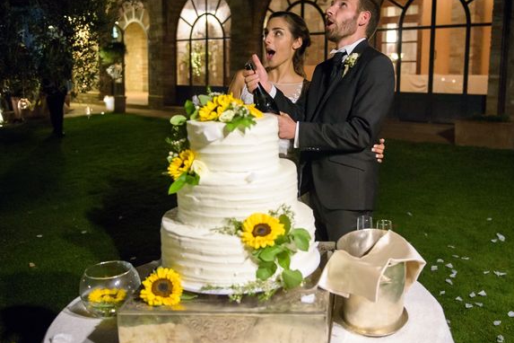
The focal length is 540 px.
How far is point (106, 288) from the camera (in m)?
2.283
